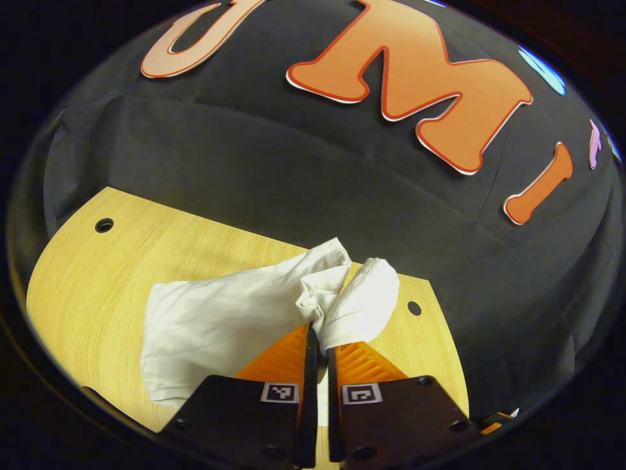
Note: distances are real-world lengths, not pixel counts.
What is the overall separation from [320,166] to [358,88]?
16.7cm

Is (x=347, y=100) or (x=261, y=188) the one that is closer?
(x=347, y=100)

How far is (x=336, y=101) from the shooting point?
0.822ft

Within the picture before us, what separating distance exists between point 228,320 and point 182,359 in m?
0.103

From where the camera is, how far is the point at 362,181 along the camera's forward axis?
1.135ft

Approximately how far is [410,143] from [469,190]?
16.5cm

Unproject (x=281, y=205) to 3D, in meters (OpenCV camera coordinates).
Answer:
(-0.066, -0.068, 0.426)

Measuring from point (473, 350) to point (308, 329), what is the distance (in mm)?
812

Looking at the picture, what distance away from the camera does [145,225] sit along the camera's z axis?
0.402 meters

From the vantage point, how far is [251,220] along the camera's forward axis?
0.469m

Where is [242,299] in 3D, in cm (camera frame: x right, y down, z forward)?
(-9.8, 10.1, 26.7)

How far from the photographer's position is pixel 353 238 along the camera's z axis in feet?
1.521

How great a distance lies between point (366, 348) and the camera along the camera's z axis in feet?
0.335

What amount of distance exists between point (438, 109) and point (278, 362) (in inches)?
14.61

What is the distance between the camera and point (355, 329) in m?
0.112

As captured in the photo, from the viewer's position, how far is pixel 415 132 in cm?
25.3

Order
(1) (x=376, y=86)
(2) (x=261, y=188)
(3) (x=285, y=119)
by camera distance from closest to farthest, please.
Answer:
1. (1) (x=376, y=86)
2. (3) (x=285, y=119)
3. (2) (x=261, y=188)

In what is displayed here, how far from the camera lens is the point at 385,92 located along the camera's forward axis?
217 millimetres

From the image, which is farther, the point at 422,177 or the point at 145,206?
the point at 145,206

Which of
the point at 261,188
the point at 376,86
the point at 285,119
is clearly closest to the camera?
the point at 376,86

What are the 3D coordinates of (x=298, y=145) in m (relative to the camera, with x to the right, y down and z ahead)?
(-0.025, -0.172, 0.325)

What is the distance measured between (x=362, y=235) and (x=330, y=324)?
0.356 meters

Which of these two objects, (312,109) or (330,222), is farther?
(330,222)
